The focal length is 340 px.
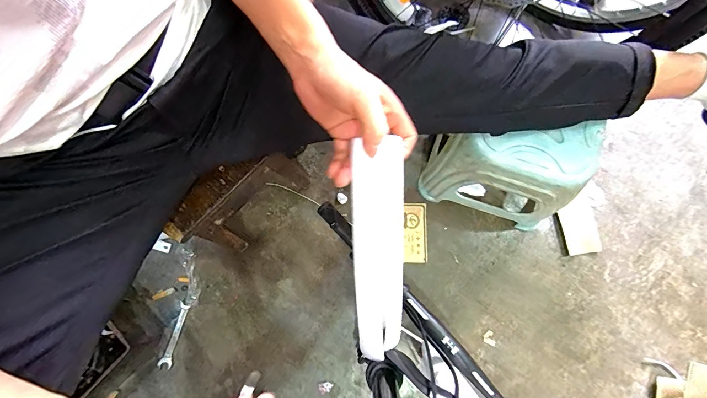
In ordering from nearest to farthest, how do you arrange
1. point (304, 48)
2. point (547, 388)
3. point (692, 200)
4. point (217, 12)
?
point (304, 48)
point (217, 12)
point (547, 388)
point (692, 200)

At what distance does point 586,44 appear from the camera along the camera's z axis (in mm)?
496

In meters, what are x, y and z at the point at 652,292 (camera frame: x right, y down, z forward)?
(0.638, 0.199, 0.718)

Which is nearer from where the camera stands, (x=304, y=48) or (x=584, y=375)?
(x=304, y=48)

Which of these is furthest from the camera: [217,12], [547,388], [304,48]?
[547,388]

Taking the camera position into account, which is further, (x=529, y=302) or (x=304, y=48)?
(x=529, y=302)

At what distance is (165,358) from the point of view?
27.42 inches

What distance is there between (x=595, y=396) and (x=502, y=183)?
1.597 ft

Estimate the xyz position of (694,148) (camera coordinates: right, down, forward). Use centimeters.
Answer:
(80.1, -11.8, 79.1)

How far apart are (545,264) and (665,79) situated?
0.397 m

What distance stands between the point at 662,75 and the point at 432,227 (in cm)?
45.4

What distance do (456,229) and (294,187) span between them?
37.2 cm

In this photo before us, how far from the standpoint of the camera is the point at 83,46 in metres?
0.254

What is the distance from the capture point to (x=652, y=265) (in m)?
0.729

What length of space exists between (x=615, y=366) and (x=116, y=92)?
94.4 centimetres

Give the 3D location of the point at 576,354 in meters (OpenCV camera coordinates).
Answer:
(0.457, 0.319, 0.690)

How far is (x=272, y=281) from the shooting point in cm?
72.7

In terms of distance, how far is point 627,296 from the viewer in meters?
0.716

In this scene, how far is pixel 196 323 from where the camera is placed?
2.371ft

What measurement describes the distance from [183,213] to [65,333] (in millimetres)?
192

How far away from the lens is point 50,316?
334mm

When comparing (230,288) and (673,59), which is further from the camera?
(230,288)

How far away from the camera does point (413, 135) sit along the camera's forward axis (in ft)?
1.212
